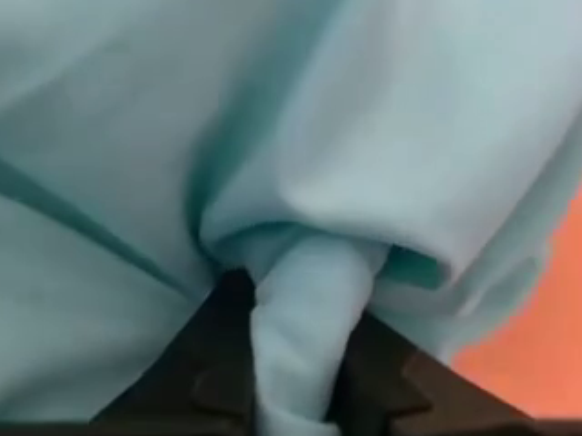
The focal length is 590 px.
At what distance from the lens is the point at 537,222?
0.122 meters

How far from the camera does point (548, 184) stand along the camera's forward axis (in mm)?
122

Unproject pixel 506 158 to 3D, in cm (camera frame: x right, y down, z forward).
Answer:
(3.5, -1.0, 10.1)

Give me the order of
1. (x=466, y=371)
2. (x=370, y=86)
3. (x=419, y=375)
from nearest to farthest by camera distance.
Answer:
(x=419, y=375)
(x=370, y=86)
(x=466, y=371)

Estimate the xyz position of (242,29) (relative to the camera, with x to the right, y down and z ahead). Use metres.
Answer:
(-0.008, -0.030, 0.094)

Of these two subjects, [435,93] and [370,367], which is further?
[435,93]

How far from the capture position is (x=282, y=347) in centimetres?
7.6

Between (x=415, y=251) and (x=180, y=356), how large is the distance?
0.140ft

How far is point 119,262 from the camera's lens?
0.360ft

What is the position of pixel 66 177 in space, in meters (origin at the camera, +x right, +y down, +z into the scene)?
(-0.040, -0.007, 0.100)

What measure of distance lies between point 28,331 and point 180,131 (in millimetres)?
43

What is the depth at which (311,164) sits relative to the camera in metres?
0.090

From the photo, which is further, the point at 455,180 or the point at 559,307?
the point at 559,307

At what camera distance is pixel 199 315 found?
0.083m

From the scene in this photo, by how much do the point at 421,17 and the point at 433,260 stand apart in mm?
41

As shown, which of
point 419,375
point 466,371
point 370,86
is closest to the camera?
point 419,375

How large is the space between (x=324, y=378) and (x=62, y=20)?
6.5 centimetres

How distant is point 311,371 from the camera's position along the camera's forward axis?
0.075 metres

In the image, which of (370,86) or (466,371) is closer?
(370,86)

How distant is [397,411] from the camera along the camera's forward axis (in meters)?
0.062

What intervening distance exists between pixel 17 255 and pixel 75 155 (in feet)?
0.074

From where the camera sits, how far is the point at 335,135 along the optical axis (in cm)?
9.2
